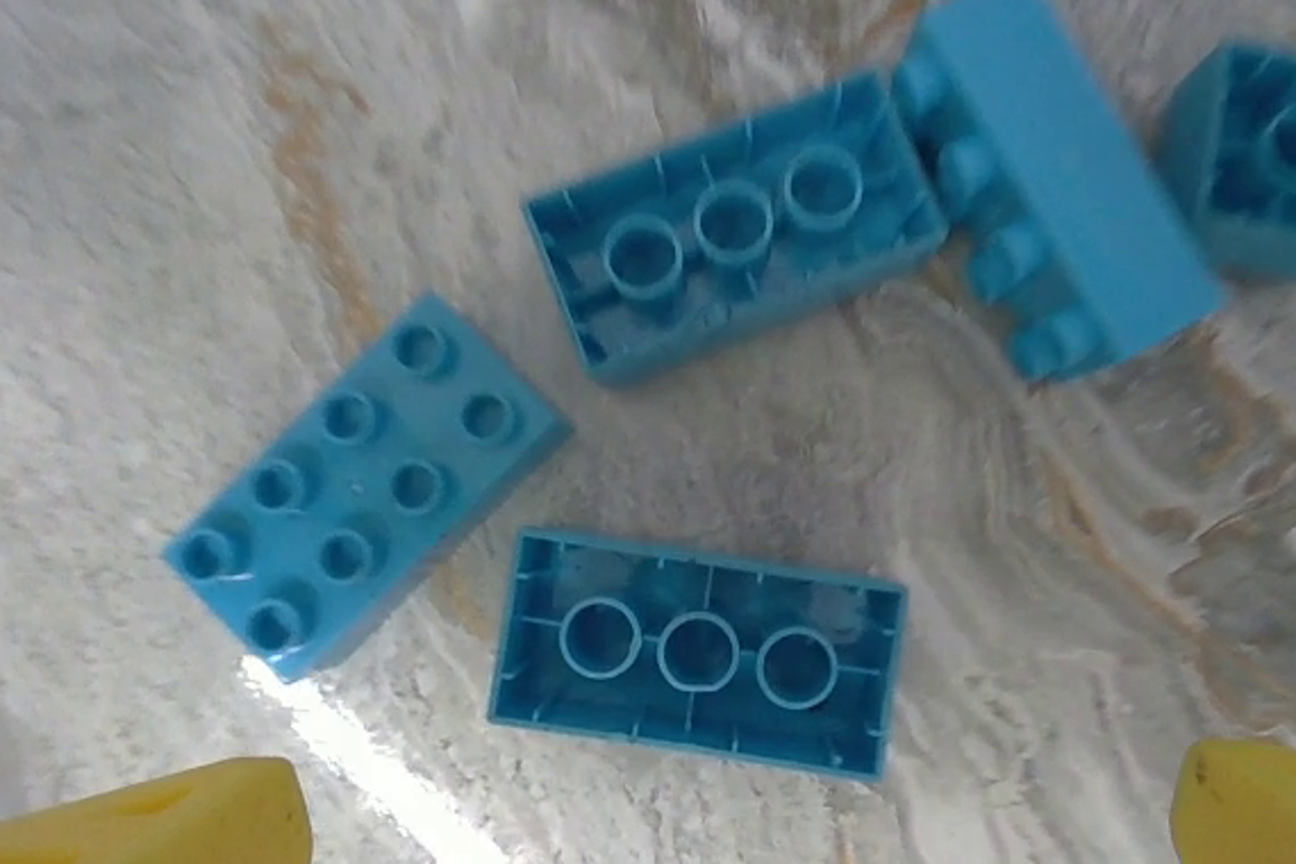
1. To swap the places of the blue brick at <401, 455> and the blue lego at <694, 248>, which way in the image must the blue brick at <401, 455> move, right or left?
right
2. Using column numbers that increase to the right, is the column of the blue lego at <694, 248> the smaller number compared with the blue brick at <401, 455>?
no
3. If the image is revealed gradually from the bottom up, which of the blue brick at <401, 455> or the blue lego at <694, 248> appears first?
the blue brick
